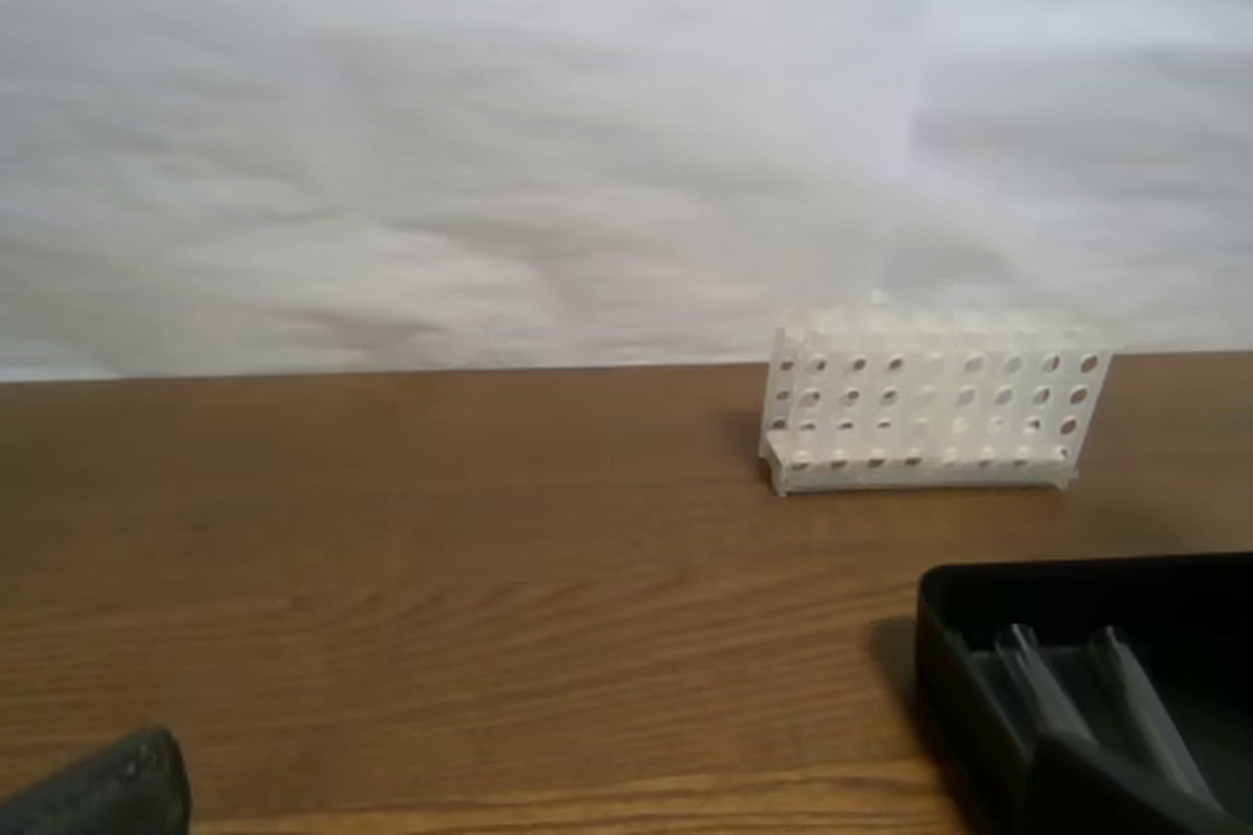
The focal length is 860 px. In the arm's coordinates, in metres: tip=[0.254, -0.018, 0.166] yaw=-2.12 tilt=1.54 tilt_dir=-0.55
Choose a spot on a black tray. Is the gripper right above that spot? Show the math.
Black tray: at (1217, 614)
Where the gripper would land: below the picture
Offset right in the picture ≈ 0.261 m
Offset up in the picture ≈ 0.249 m
Picture right, in the arm's axes = (cos(yaw), sin(yaw)) = (cos(-2.12), sin(-2.12)) = (-0.522, -0.853)
Picture up, in the arm's axes = (-sin(yaw), cos(yaw)) = (0.853, -0.522)
Move = offset right × picture right + offset up × picture up = 0.261 × (-0.522, -0.853) + 0.249 × (0.853, -0.522) = (0.076, -0.353) m
Target = tip + move = (0.254, -0.018) + (0.076, -0.353) = (0.330, -0.371) m
Length of the move = √(0.076² + (-0.353)²) = 0.361 m
Lined up (within 0.02 m)? 0.361 ≥ 0.02, so no
